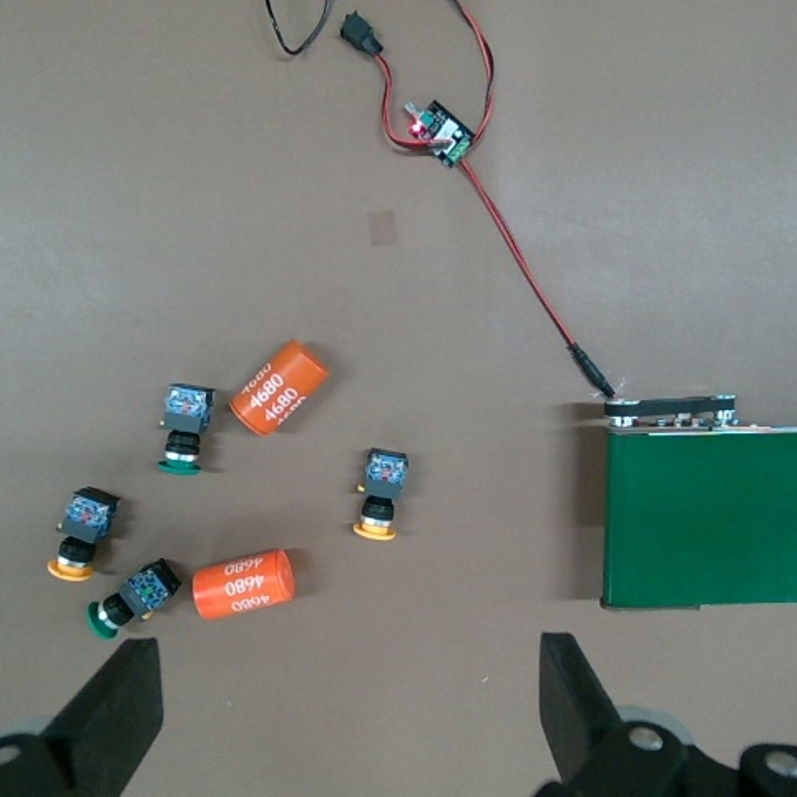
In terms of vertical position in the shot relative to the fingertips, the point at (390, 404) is further up.
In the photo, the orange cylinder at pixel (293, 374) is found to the left of the gripper.
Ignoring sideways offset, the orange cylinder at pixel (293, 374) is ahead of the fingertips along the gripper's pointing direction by 38.8 cm.
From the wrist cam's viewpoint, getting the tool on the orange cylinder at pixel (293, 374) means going up.
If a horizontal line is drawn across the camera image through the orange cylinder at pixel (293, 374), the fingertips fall below it.
